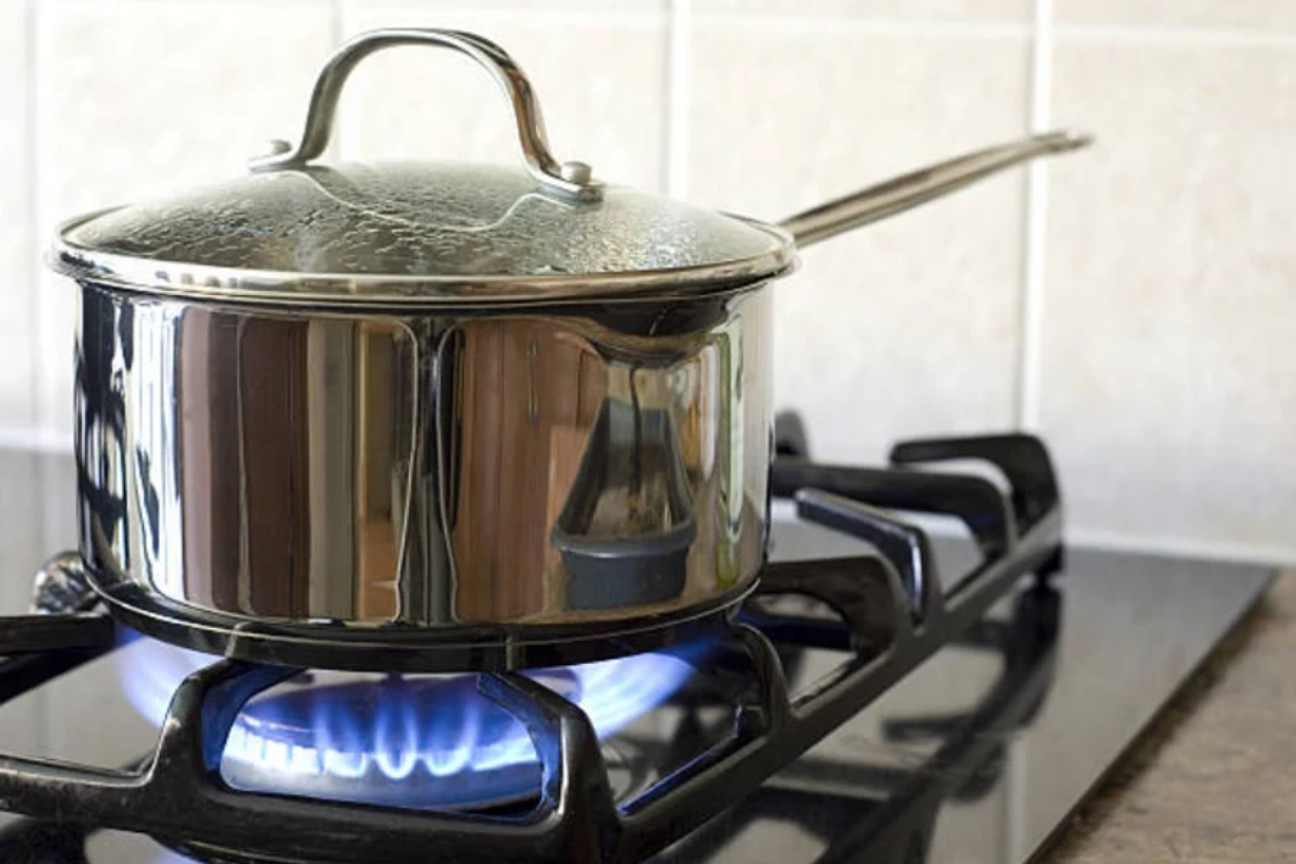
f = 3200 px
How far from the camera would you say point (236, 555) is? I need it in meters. 0.885 meters
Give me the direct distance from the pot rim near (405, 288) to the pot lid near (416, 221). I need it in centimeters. 4.9 centimeters
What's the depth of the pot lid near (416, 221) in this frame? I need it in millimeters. 900 millimeters
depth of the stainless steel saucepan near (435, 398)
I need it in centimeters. 86.7 centimeters
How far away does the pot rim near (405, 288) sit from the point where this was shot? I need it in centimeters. 85.6 centimeters
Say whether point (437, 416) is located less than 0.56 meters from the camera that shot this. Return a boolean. False
